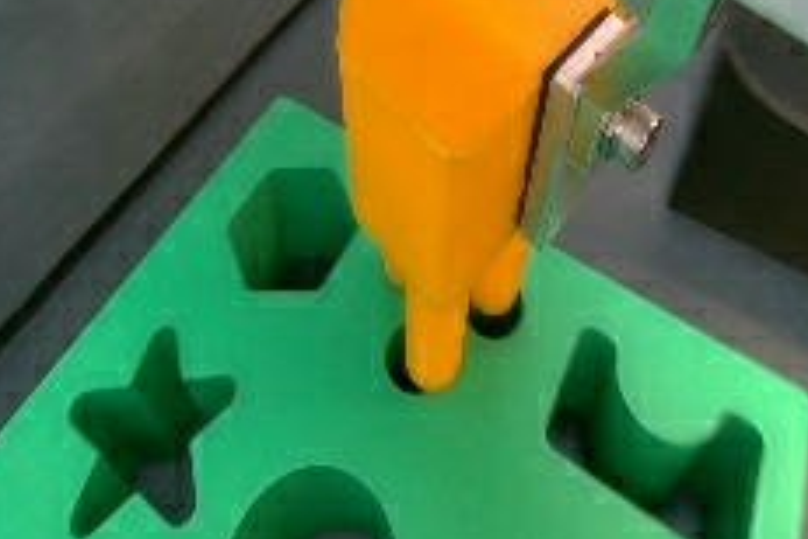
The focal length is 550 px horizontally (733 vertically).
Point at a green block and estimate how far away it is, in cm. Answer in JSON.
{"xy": [526, 509], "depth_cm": 16.3}
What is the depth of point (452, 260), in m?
0.12
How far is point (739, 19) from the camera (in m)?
0.31
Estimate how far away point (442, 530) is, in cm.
16.1
